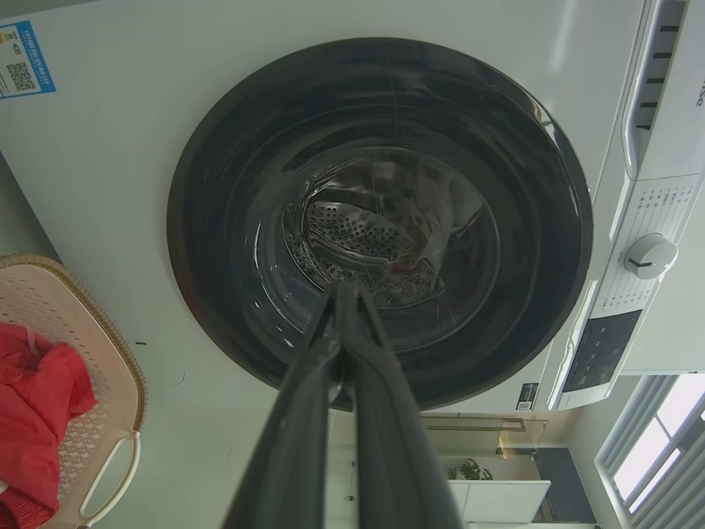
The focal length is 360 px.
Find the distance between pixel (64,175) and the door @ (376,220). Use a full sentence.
Pixel (64,175) and the door @ (376,220) are 38.4 cm apart.

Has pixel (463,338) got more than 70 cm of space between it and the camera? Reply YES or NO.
NO

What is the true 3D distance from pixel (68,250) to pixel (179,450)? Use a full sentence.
distance from pixel (68,250) to pixel (179,450) is roughly 57.3 cm

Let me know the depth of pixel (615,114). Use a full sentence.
Pixel (615,114) lies at roughly 36.0 cm from the camera.

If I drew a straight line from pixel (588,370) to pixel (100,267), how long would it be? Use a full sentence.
A straight line from pixel (588,370) to pixel (100,267) would be 74.6 cm long.

